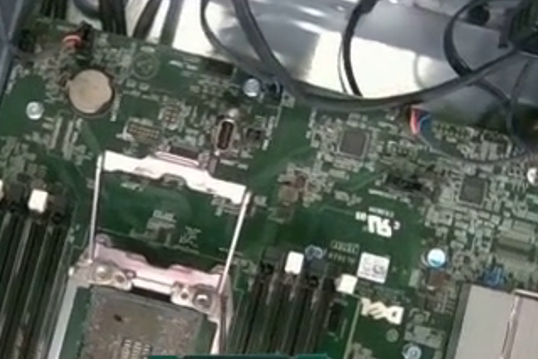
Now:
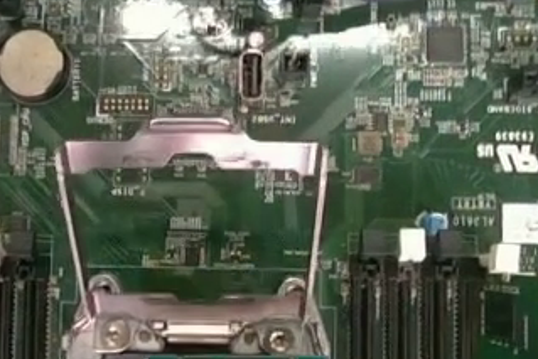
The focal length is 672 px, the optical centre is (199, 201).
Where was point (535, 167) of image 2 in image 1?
[389, 234]
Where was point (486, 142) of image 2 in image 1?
[362, 211]
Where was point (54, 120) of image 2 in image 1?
[96, 130]
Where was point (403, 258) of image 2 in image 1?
[287, 269]
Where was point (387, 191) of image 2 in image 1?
[293, 226]
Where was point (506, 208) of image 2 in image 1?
[364, 255]
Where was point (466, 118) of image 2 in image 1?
[354, 193]
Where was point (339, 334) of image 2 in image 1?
[241, 307]
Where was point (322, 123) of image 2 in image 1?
[264, 174]
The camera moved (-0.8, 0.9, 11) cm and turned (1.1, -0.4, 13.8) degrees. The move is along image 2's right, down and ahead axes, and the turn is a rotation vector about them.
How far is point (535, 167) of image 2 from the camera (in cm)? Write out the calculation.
In image 1: (389, 234)
Lens distortion: small
Without the rotation = (389, 234) rotated by (-1.1, 0.4, -13.8) degrees = (398, 200)
Shift in x = 398 - 535 = -137 px
Pixels from centre = 398 - 199 = 199 px
Depth = (focal length * move right - pixels from centre * move ahead) / shift = (672 * (-0.8) - 199 * 11) / (-137) = (-537.6 - 2189) / (-137) = -2726.6 / (-137) = 19.9 cm
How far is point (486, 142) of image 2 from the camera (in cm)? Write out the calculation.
In image 1: (362, 211)
Lens distortion: small
Without the rotation = (362, 211) rotated by (-1.1, 0.4, -13.8) degrees = (366, 184)
Shift in x = 366 - 486 = -120 px
Pixels from centre = 366 - 199 = 167 px
Depth = (focal length * move right - pixels from centre * move ahead) / shift = (672 * (-0.8) - 167 * 11) / (-120) = (-537.6 - 1837) / (-120) = -2374.6 / (-120) = 19.8 cm
